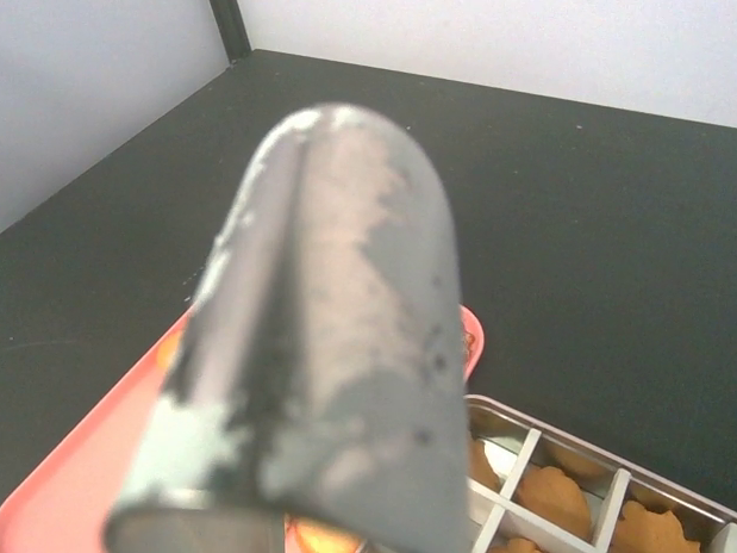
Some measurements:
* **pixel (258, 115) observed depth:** 25.1 inches
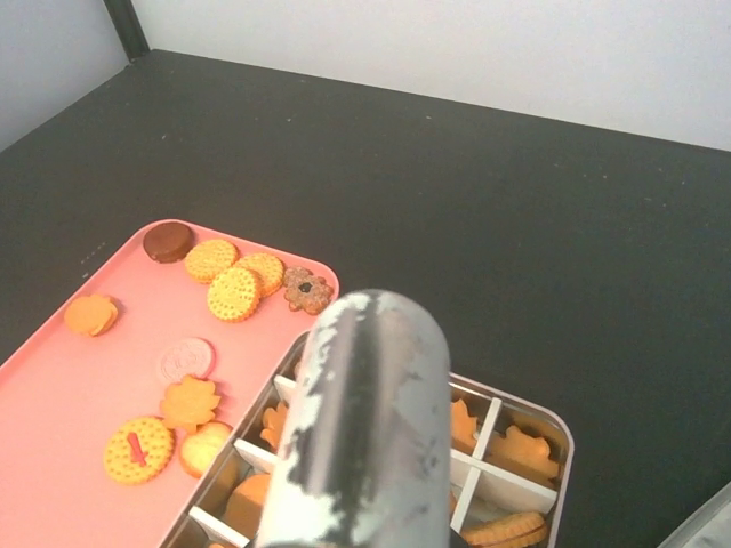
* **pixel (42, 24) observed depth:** 26.2 inches
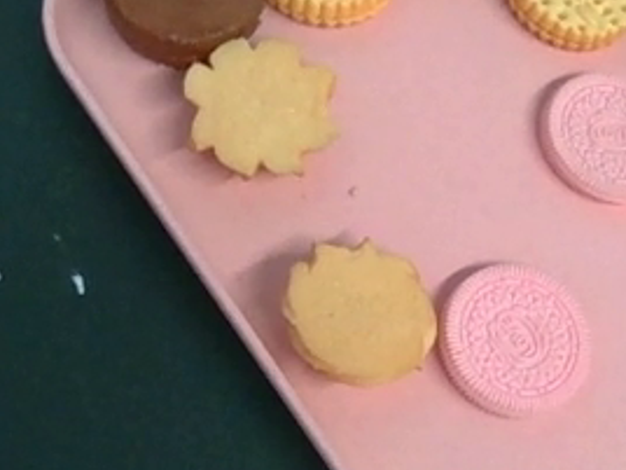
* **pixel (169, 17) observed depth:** 11.5 inches
